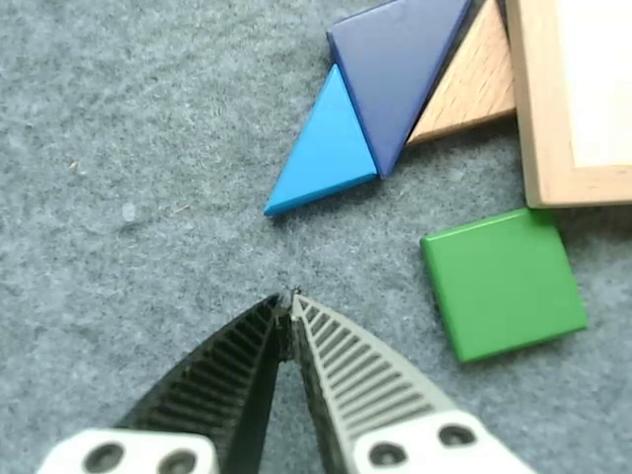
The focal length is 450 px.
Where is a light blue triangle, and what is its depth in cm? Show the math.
Pixel: (321, 148)
Endpoints: (298, 138), (374, 175)
Size in pixels = √((374 − 298)² + (175 − 138)²) = 85 px
Real size ≈ 2.4 cm
Distance = focal length × real size ÷ size in pixels = 450 × 2.4 ÷ 85 = 12.7 cm
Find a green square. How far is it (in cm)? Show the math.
Pixel: (501, 280)
Endpoints: (438, 302), (569, 264)
Size in pixels = √((569 − 438)² + (302 − 264)²) = 136 px
Real size ≈ 3.5 cm
Distance = focal length × real size ÷ size in pixels = 450 × 3.5 ÷ 136 = 11.6 cm
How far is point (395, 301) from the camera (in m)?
0.131
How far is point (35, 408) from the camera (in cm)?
14.0
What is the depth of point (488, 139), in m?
0.130
